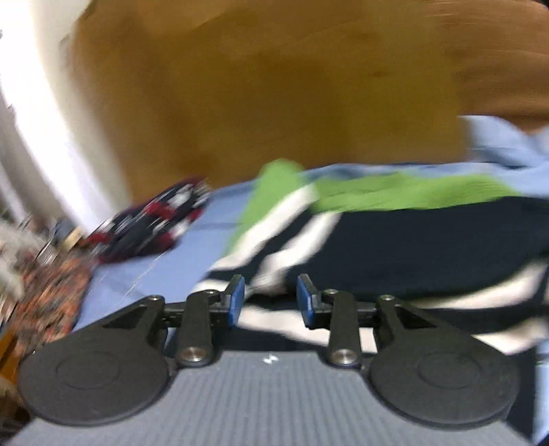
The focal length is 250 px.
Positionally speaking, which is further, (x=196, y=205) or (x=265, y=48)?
(x=196, y=205)

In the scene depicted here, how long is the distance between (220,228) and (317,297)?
31.8cm

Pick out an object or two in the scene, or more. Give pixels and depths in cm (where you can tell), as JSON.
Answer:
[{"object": "sweater", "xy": [429, 247]}, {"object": "folded dark-red garment", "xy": [154, 223], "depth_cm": 41.6}, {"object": "headboard", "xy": [275, 86], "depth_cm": 38.0}]

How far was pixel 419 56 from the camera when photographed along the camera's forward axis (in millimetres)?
255

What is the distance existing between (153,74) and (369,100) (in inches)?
16.58

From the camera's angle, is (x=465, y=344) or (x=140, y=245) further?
(x=140, y=245)

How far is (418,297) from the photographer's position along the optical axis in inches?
6.41

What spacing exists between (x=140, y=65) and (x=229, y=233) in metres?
0.41

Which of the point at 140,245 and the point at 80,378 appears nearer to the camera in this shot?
the point at 80,378

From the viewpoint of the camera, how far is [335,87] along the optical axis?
0.35 metres

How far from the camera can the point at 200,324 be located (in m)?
0.07

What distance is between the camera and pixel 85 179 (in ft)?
2.18

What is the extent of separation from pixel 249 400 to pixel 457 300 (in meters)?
0.18

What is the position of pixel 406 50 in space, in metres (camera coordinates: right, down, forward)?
(0.192, -0.236, 0.259)

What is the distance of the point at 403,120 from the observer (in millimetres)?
327

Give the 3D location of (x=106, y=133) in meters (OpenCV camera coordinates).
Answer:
(-0.467, -0.249, 0.602)

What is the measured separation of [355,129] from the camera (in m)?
0.37

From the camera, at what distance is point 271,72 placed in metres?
0.37
